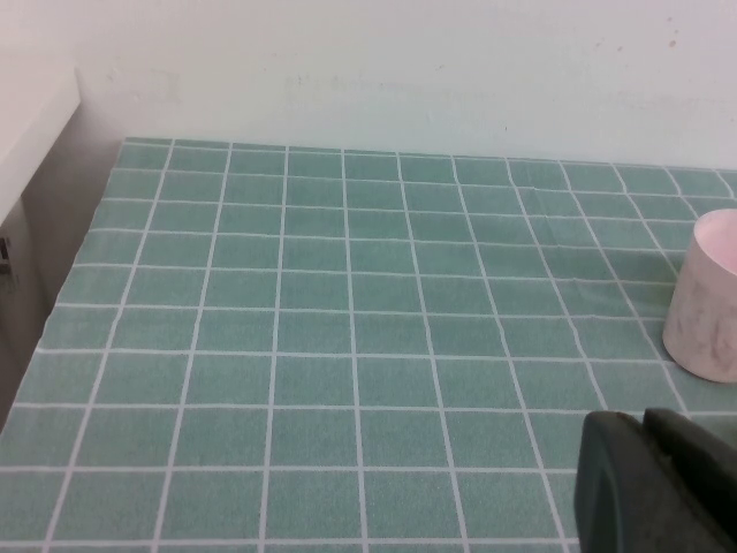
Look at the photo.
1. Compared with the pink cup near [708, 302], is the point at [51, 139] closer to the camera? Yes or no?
no
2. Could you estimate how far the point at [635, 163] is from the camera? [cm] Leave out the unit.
67.4
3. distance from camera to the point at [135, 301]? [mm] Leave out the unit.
459
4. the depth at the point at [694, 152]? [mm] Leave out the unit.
671
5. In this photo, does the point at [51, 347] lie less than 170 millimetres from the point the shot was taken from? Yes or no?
no
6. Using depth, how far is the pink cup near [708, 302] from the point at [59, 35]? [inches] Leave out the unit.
20.7
